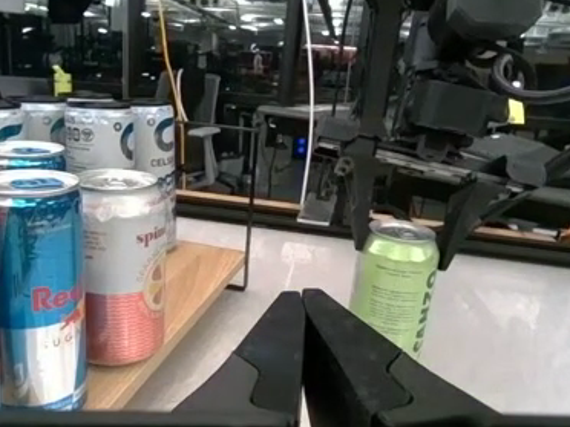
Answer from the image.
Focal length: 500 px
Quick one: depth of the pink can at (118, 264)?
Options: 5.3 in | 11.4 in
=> 11.4 in
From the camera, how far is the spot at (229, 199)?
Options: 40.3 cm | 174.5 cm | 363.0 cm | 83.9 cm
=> 83.9 cm
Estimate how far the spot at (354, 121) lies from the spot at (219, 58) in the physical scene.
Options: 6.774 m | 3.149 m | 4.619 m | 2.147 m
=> 3.149 m
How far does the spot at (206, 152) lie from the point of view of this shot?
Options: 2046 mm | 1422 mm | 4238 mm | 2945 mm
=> 2945 mm
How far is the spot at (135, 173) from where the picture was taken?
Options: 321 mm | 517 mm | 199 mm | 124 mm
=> 321 mm
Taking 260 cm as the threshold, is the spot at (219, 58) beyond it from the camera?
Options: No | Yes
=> Yes
